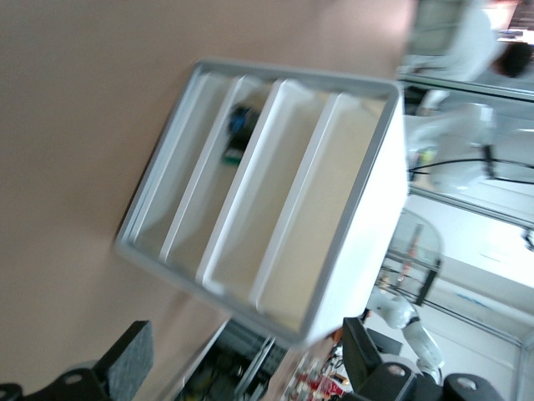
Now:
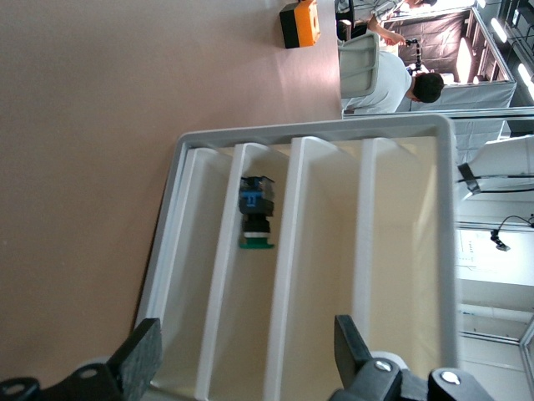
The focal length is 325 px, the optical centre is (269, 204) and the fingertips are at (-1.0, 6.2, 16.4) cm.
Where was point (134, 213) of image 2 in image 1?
[145, 115]
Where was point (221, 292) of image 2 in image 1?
[194, 193]
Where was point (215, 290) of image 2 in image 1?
[190, 190]
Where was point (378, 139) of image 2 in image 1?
[343, 94]
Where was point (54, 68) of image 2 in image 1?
out of view
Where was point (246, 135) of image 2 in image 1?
[251, 70]
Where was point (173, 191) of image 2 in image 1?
[181, 105]
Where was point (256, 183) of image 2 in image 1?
[244, 112]
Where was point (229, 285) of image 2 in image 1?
[203, 190]
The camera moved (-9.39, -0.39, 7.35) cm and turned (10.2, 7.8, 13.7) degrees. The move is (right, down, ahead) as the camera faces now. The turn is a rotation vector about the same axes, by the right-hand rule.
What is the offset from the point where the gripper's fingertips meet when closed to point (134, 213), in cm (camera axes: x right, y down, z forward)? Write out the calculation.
In image 1: (145, 115)
Lens distortion: small
Without the rotation = (145, 115) rotated by (-10.2, -7.8, -13.7) degrees = (84, 209)
Disparity in x = 84 − 134 = -50 px
Pixels from centre = 84 − 269 = -185 px
Depth = (focal length × move right − pixels from centre × move ahead) ÷ disparity = (325 × (-9.39) − (-185) × 7.35) ÷ (-50) = (-3051.75 − (-1359.75)) ÷ (-50) = -1692 ÷ (-50) = 33.8 cm
Right of the camera = (x − centre x) × depth ÷ focal length = (134 − 269) × 33.8 ÷ 325 = -14.0 cm
Down from the camera = (y − centre y) × depth ÷ focal length = (213 − 204) × 33.8 ÷ 325 = 0.9 cm
Offset = (right, down, depth) − fingertips = (-14.0, 0.9, 33.8) − (-1.0, 6.2, 16.4) = (-13.0, -5.3, 17.4) cm
If I closed now, would that point be between the fingertips? no
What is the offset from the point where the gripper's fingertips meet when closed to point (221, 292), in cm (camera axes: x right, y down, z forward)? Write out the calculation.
In image 1: (194, 193)
Lens distortion: small
Without the rotation = (194, 193) rotated by (-10.2, -7.8, -13.7) degrees = (151, 276)
Disparity in x = 151 − 221 = -70 px
Pixels from centre = 151 − 269 = -118 px
Depth = (focal length × move right − pixels from centre × move ahead) ÷ disparity = (325 × (-9.39) − (-118) × 7.35) ÷ (-70) = (-3051.75 − (-867.3)) ÷ (-70) = -2184.45 ÷ (-70) = 31.2 cm
Right of the camera = (x − centre x) × depth ÷ focal length = (221 − 269) × 31.2 ÷ 325 = -4.6 cm
Down from the camera = (y − centre y) × depth ÷ focal length = (292 − 204) × 31.2 ÷ 325 = 8.4 cm
Offset = (right, down, depth) − fingertips = (-4.6, 8.4, 31.2) − (-1.0, 6.2, 16.4) = (-3.6, 2.2, 14.8) cm
If I closed now, would that point be between the fingertips? no
